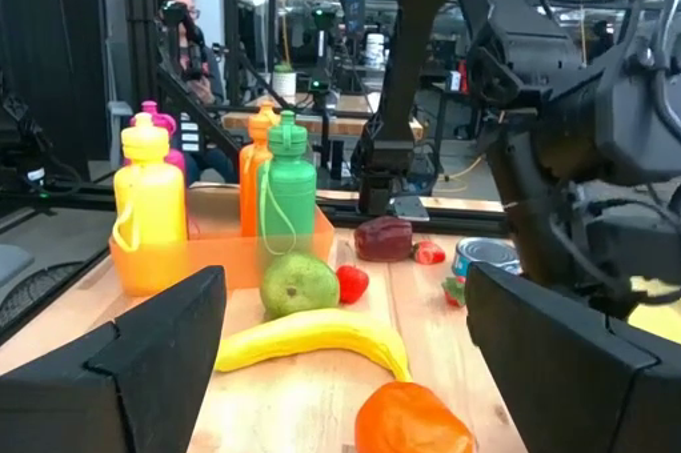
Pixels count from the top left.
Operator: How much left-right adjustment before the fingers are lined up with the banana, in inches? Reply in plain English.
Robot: Looks like 0.2 inches to the left.
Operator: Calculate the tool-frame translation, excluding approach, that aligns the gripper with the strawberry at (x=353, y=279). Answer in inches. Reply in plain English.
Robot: Move the gripper 1.3 inches to the right and 7.3 inches down.
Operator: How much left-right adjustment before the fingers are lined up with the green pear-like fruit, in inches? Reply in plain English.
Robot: Looks like 1.0 inches to the left.
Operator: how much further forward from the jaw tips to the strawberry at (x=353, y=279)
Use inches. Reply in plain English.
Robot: 13.3 inches in the pointing direction.
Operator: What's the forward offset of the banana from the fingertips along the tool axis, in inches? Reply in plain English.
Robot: Still 9.4 inches.
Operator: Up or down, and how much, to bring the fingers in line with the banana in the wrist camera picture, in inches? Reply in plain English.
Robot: Shift 7.2 inches down to line up.
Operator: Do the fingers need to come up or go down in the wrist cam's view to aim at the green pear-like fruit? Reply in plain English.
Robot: I'd say down.
